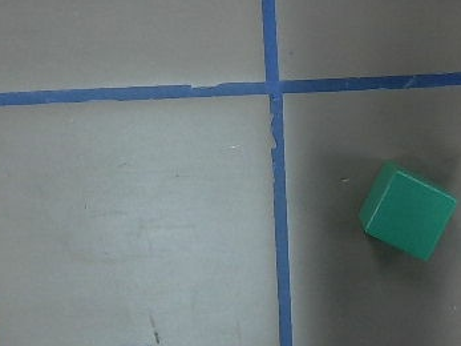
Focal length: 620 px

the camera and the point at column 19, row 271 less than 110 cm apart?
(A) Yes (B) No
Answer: (A) Yes
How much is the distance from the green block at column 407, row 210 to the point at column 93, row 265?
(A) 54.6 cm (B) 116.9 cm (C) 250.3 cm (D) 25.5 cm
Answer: (D) 25.5 cm
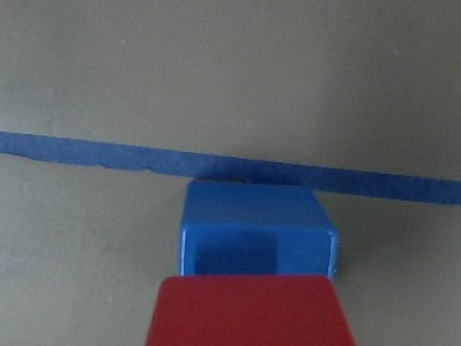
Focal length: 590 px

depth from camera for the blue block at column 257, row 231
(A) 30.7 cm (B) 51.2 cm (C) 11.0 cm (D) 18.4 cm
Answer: (D) 18.4 cm
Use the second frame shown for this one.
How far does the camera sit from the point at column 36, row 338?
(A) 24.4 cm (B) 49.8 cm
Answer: (A) 24.4 cm
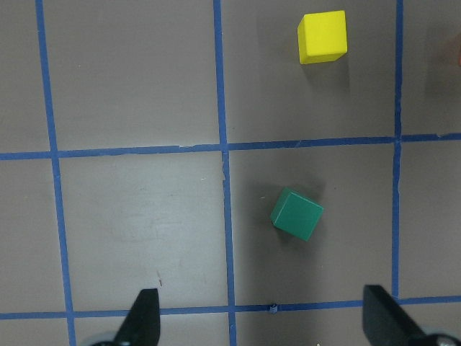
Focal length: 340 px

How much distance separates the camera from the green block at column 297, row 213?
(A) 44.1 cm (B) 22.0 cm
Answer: (A) 44.1 cm
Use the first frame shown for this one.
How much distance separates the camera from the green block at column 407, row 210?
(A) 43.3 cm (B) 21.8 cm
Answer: (A) 43.3 cm
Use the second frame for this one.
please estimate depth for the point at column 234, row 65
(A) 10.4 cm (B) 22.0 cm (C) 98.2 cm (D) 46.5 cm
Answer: (B) 22.0 cm
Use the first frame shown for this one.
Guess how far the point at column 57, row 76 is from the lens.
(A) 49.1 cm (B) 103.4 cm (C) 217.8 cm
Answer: (A) 49.1 cm
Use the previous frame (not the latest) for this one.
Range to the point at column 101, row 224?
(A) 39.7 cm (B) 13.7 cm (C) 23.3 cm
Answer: (C) 23.3 cm
